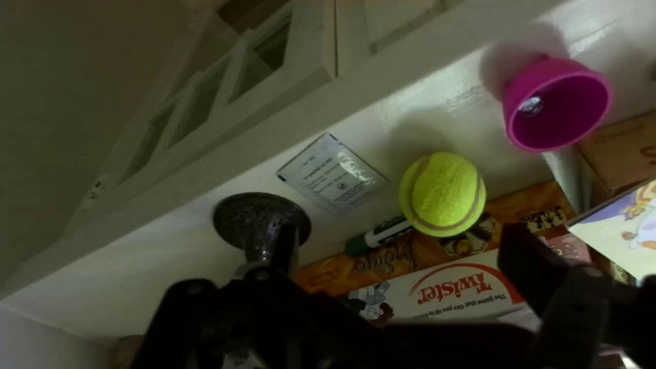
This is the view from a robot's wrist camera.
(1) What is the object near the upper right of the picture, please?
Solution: It is a bright pink cup lying on its side.
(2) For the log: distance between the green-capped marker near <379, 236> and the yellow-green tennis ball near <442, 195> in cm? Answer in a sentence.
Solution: The actual distance between the green-capped marker near <379, 236> and the yellow-green tennis ball near <442, 195> is close to 10.3 cm.
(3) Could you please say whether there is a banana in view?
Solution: No, there is no banana in view.
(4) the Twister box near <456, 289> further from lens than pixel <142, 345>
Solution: Yes
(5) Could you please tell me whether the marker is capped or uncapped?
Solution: Capped
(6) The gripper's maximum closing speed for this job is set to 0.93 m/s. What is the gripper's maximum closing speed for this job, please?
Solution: 0.93 m/s
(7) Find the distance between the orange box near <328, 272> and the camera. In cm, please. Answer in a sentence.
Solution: The depth of the orange box near <328, 272> is 39.4 cm.
